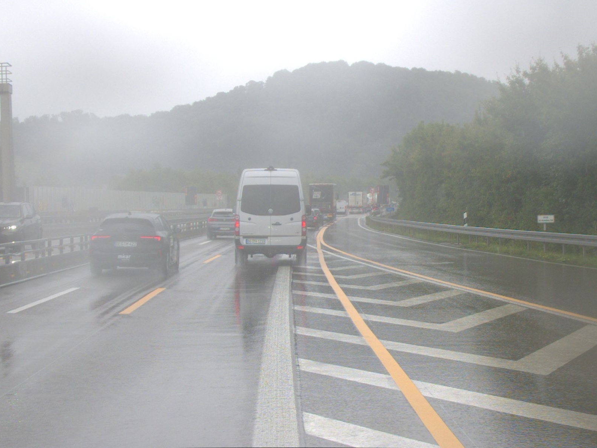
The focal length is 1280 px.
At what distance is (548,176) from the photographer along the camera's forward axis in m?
54.9

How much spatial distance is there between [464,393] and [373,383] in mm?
1040

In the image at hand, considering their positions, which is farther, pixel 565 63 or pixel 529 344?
pixel 565 63

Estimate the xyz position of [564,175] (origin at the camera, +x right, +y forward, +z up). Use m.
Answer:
(10.22, 49.26, 1.84)

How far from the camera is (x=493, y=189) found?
65453mm

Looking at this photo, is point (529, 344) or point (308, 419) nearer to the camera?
point (308, 419)

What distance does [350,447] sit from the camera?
27.1 ft

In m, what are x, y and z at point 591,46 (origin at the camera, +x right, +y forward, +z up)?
(10.59, 46.38, 6.37)

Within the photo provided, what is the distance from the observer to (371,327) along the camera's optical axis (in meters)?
16.6

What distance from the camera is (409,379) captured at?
11.8 meters

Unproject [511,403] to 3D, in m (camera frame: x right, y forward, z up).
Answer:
(1.71, 10.26, -1.42)

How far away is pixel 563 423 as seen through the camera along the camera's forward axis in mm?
9270

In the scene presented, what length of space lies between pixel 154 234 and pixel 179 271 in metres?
1.78

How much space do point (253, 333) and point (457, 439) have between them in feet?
83.0

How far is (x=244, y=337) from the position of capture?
33761mm

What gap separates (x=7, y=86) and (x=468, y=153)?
27598mm

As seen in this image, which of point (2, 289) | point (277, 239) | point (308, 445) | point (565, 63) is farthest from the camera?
point (565, 63)

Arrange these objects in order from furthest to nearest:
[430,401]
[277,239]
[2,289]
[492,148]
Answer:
1. [492,148]
2. [277,239]
3. [2,289]
4. [430,401]

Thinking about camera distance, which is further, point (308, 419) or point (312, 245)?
point (312, 245)

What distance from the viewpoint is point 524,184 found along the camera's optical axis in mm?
58113

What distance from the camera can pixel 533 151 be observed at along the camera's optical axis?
56.1 metres

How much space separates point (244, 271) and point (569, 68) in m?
18.3

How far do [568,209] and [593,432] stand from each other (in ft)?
140
